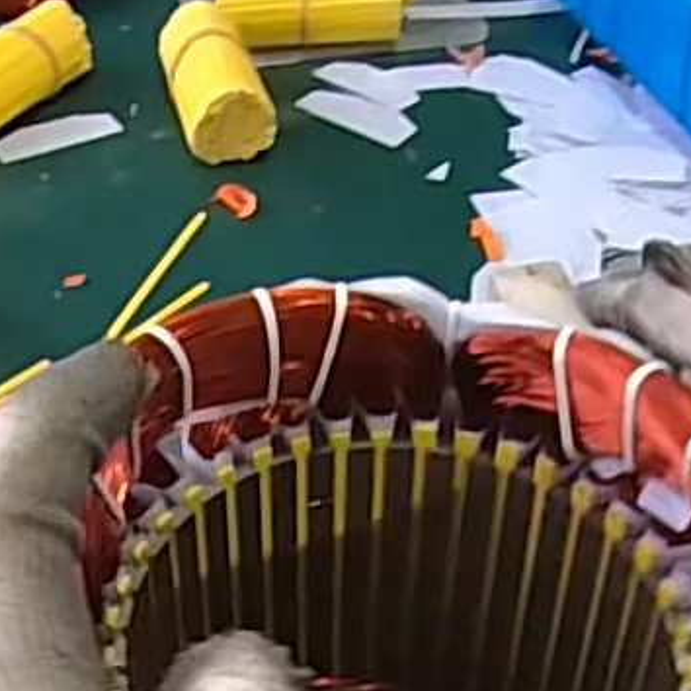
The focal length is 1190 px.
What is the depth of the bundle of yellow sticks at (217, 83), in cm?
65.5
